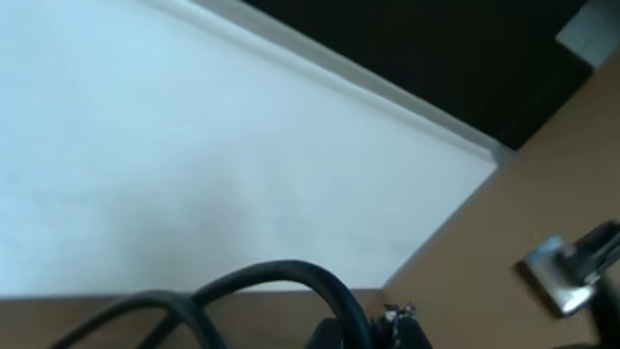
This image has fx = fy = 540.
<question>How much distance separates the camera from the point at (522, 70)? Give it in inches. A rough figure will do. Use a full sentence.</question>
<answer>The camera is separated from the point at (522, 70) by 38 inches.</answer>
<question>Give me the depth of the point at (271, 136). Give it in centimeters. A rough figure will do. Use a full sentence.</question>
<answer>The point at (271, 136) lies at roughly 62 centimeters from the camera.</answer>
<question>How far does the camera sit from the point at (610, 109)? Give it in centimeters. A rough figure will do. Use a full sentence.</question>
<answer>Looking through the camera, the point at (610, 109) is about 87 centimeters away.</answer>
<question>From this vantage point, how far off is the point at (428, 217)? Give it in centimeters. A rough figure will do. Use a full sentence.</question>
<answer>The distance between the lens and the point at (428, 217) is 100 centimeters.</answer>
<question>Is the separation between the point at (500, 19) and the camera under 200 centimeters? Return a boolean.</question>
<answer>True</answer>
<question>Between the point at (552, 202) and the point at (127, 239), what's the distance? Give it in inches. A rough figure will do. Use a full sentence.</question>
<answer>distance from the point at (552, 202) to the point at (127, 239) is roughly 27 inches</answer>
